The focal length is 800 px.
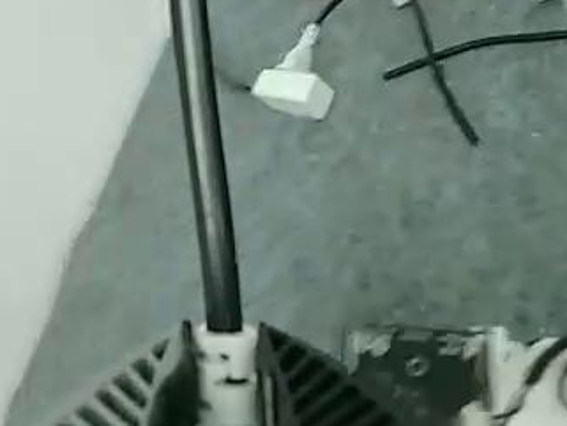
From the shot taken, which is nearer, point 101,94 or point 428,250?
point 428,250

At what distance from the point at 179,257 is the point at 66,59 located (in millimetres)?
165

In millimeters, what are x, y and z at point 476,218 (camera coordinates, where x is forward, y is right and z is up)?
(416, 100, -3)

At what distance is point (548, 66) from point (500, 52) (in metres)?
0.031

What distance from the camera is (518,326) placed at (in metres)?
0.381

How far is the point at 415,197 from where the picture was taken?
0.443 metres

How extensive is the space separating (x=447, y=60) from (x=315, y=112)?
0.284 ft

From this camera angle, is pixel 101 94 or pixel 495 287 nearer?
pixel 495 287

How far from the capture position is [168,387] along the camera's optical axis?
11.2cm

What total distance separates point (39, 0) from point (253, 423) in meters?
0.481

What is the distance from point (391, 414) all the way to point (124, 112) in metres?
0.546

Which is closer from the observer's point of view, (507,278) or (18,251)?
(507,278)

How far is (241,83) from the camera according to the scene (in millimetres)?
559

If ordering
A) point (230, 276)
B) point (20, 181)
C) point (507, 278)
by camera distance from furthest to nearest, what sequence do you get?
point (20, 181)
point (507, 278)
point (230, 276)

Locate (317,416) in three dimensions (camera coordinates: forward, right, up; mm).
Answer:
(106, 4, -27)

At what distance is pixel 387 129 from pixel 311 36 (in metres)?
0.099

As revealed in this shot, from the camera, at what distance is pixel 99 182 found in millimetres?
608

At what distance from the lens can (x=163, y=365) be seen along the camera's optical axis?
11.5 cm

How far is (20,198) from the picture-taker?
54.7 cm

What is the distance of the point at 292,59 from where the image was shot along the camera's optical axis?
1.703ft

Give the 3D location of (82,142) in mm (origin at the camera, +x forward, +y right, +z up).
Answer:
(589, -149, 52)

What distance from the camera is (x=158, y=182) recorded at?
588mm

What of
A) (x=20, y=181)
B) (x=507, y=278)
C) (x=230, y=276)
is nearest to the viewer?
(x=230, y=276)
